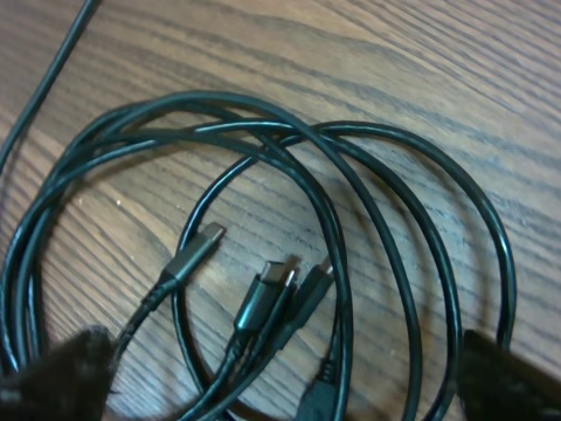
How far back from the lens is the connector at column 275, row 276?
=> about 5.8 in
How wide does the connector at column 275, row 276 measure?
=> about 0.5 in
how long is the connector at column 275, row 276
=> about 1.2 in
